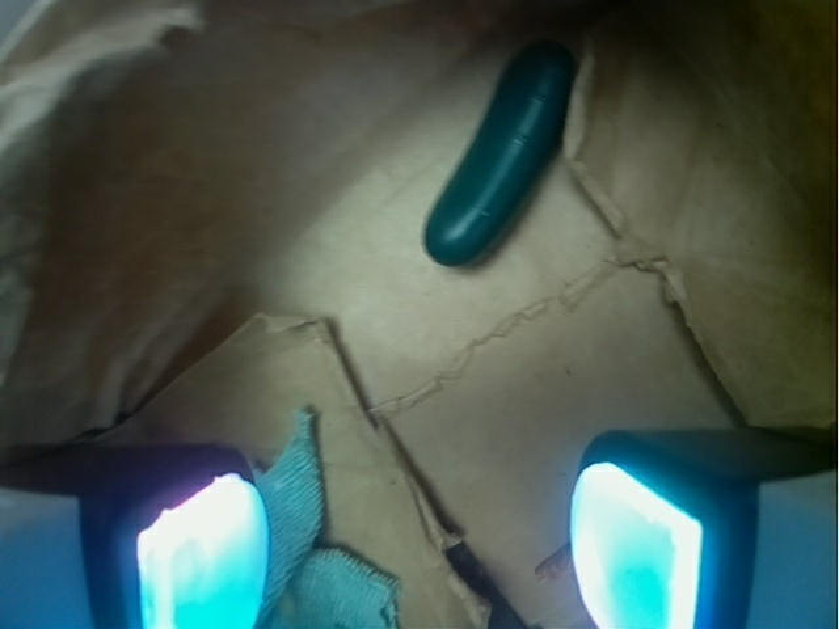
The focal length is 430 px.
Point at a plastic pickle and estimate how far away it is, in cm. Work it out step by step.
Pixel: (502, 153)
Edge pixels: (450, 266), (564, 46)
Size in the image = sqrt((564 - 450)^2 + (266 - 46)^2) = 248 px
Physical size: about 7.2 cm
Depth = focal length * physical size / size in the image = 430 * 7.2 / 248 = 12.5 cm
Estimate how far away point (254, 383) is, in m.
0.162
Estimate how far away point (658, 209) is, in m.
0.131
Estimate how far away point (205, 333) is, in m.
0.163
